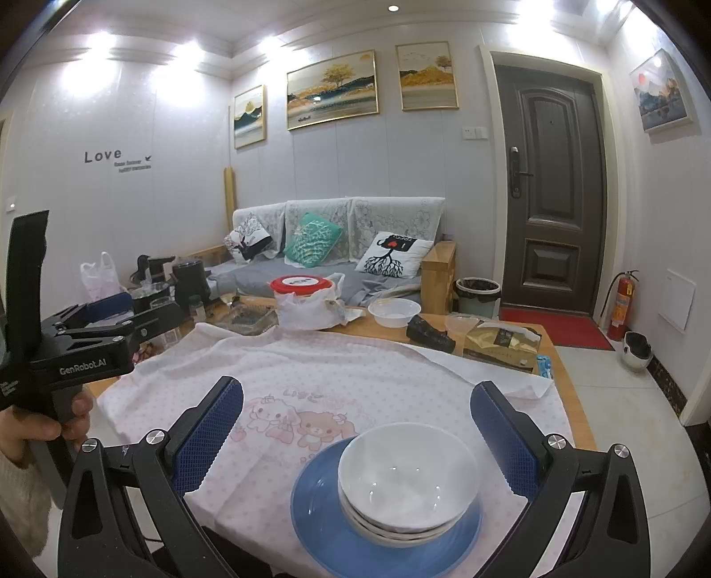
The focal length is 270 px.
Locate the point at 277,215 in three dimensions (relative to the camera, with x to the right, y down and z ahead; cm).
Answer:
(-60.6, -68.6, 200.4)

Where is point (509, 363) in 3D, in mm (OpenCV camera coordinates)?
(289, 114, 443)

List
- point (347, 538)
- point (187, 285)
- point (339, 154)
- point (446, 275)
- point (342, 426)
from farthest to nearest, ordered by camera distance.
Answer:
point (339, 154), point (446, 275), point (187, 285), point (342, 426), point (347, 538)

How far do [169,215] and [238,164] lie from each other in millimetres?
813

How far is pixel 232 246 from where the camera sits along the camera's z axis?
2.04 m

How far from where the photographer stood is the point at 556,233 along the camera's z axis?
1559mm

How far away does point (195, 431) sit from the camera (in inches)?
2.75

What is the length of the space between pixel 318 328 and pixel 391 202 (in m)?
1.30

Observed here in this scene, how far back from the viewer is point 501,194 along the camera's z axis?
148.1 centimetres

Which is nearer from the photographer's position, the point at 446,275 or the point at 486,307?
the point at 446,275

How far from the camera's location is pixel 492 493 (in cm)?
23.4

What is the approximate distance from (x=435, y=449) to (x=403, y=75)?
81.76 inches

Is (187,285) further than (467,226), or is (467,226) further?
(467,226)

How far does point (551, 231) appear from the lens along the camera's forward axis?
1.57 metres

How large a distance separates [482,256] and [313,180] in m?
1.36

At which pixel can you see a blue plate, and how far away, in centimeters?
(329, 529), 19.4 centimeters

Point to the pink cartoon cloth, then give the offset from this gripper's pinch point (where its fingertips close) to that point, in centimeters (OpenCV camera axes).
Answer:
(311, 383), offset (-8.0, 11.0, 35.2)

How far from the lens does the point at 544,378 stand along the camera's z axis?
396 millimetres

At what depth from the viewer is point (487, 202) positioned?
154.1 cm
